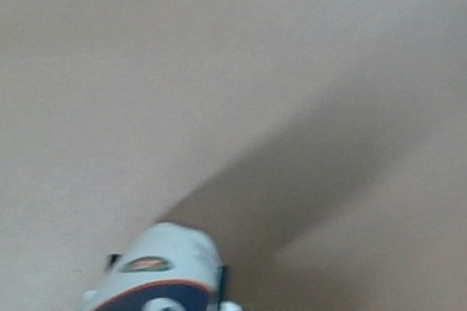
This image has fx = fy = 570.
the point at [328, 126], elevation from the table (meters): 0.000
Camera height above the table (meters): 0.436
